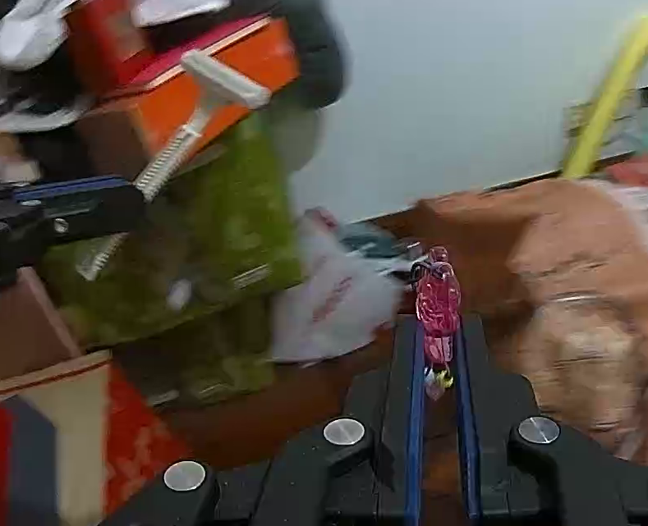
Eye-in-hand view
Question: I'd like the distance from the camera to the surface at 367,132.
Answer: 1195mm

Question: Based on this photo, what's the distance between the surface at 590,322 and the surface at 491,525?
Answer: 408mm

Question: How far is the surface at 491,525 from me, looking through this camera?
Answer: 67mm

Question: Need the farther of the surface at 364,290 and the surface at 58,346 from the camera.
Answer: the surface at 364,290

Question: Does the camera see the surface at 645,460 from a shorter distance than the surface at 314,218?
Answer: yes

